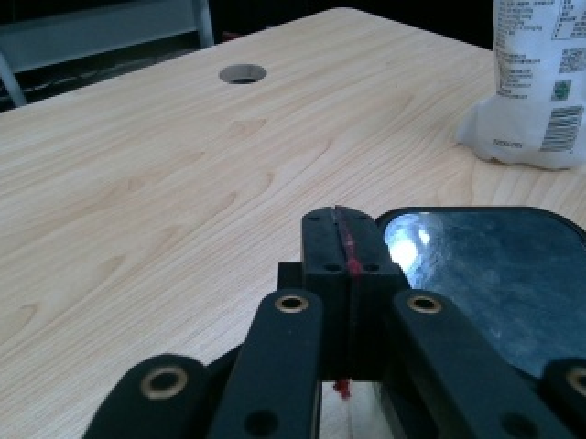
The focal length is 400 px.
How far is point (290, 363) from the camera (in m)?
0.06
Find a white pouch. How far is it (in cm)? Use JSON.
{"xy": [563, 39], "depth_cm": 24.2}
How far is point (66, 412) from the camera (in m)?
0.17
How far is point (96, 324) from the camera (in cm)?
20.4
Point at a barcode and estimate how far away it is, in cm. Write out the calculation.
Position in the image: (563, 127)
Edges: (556, 151), (567, 108)
Size in pixels = √((567 − 556)² + (151 − 108)²) = 44 px
Real size ≈ 3.0 cm
Distance = focal length × real size ÷ size in pixels = 400 × 3.0 ÷ 44 = 27.3 cm
